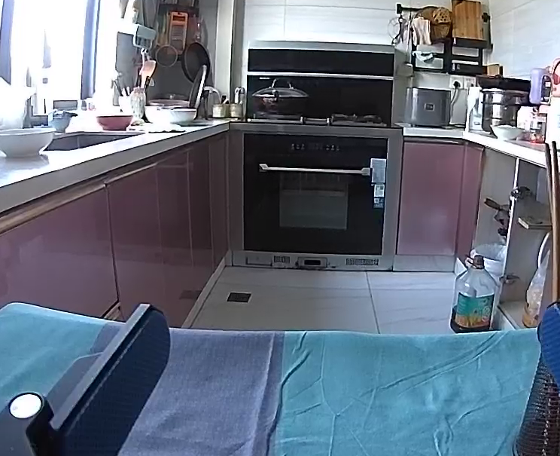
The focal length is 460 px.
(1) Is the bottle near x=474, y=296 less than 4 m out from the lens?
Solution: Yes
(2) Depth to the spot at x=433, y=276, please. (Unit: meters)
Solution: Approx. 2.34 m
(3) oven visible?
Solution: Yes
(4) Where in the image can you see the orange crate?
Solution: Not found
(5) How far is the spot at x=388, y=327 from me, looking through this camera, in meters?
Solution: Approx. 1.86 m
